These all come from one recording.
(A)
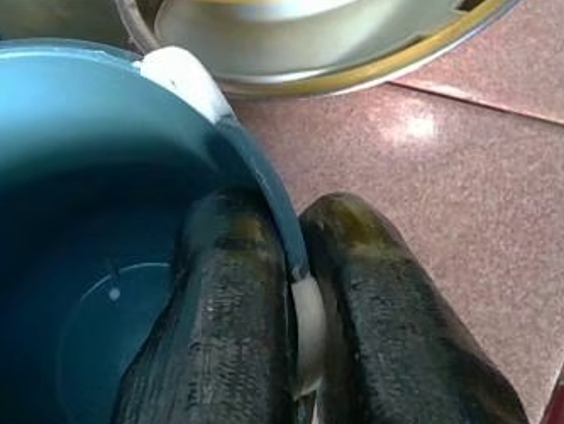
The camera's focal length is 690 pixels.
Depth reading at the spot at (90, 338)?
12.7 centimetres.
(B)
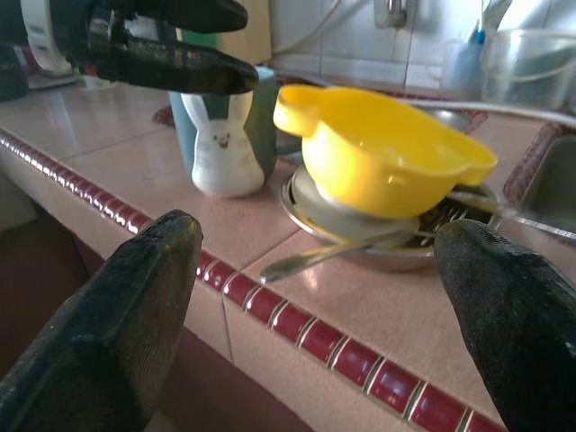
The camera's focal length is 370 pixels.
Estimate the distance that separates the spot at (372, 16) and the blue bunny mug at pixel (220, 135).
52.4 centimetres.
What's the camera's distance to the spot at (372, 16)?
64.7 centimetres.
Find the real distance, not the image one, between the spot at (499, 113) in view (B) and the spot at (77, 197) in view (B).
51.4 centimetres.
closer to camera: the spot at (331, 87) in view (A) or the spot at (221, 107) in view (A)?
The spot at (221, 107) in view (A).
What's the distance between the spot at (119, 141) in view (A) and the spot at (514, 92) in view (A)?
11.8 centimetres.
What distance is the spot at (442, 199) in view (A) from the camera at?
17.4 centimetres.
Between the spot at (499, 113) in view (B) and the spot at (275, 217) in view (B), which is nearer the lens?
The spot at (275, 217) in view (B).
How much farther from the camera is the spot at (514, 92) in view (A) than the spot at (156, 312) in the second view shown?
11.1 centimetres.
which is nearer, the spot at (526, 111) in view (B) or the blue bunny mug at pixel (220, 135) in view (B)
The blue bunny mug at pixel (220, 135) in view (B).
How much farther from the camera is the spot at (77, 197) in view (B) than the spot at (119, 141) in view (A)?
23.0 centimetres.
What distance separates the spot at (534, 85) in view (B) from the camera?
44.7 centimetres.
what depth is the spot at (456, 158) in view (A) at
17.7 centimetres.
